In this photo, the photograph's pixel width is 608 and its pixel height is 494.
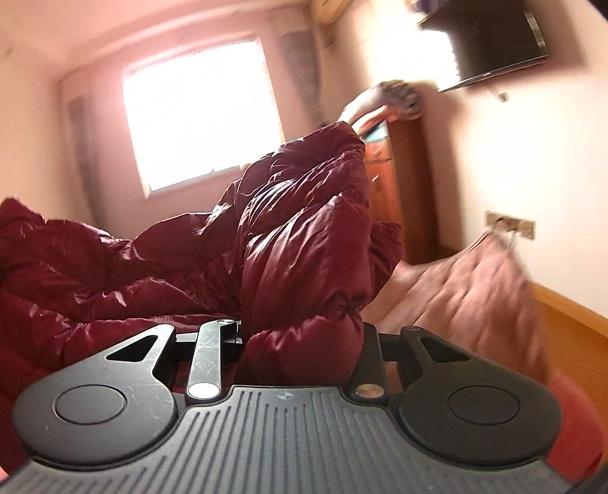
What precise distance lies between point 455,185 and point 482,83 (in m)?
0.63

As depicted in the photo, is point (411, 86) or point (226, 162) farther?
point (226, 162)

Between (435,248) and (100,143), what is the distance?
308.8cm

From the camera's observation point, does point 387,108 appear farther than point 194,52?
No

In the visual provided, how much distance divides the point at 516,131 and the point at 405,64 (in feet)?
2.93

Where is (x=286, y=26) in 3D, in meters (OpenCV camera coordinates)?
(-0.132, -2.131, 2.027)

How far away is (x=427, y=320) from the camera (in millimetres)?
269

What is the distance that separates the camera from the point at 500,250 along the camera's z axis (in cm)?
30.6

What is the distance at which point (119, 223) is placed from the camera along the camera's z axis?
230.8cm

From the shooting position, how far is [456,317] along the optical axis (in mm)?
257

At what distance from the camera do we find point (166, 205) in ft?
7.88

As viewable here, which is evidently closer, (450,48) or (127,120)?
(450,48)

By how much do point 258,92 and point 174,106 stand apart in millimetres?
839

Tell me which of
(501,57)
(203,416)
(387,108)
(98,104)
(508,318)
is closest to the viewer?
(203,416)

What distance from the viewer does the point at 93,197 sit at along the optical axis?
6.939 ft

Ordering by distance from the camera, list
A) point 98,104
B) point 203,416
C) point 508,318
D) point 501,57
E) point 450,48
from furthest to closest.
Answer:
1. point 98,104
2. point 450,48
3. point 501,57
4. point 508,318
5. point 203,416

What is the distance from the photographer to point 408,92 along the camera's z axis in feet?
4.62

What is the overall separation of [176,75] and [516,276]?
2.98 metres

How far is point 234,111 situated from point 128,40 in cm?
140.8

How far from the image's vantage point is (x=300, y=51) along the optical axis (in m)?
2.15

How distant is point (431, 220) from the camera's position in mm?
1726

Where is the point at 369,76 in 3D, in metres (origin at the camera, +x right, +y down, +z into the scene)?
(0.541, -1.360, 1.830)

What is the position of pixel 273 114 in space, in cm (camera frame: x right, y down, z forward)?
(-25.4, -128.7, 241.5)
